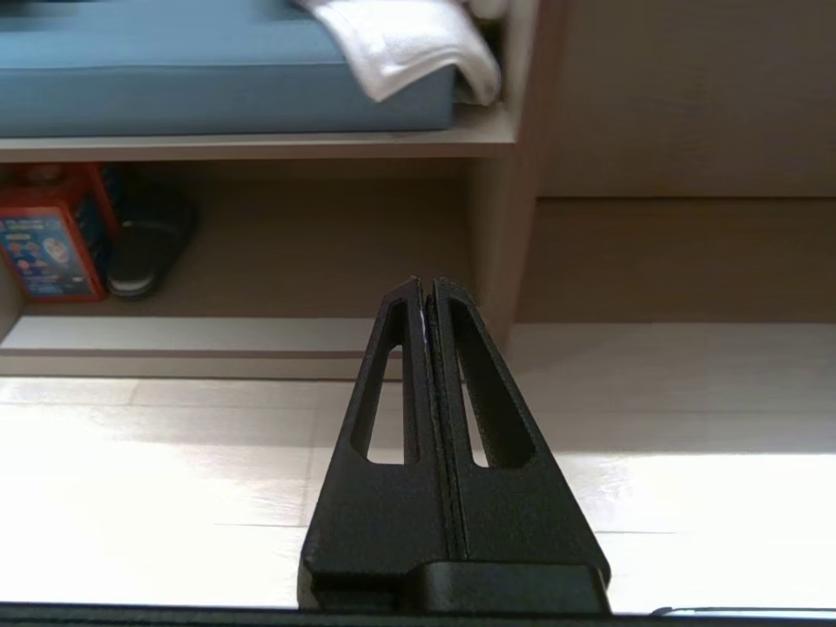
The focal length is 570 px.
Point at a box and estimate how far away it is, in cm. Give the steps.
Pixel: (43, 219)
Opposite edges: (32, 181), (65, 301)
Apparent size = √((65 - 32)² + (301 - 181)²) = 124 px
Physical size ≈ 20.4 cm
Depth = focal length · physical size / apparent size = 570 · 20.4 / 124 = 93.8 cm
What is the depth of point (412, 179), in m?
1.208
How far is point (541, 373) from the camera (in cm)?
95.0
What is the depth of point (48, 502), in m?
0.818
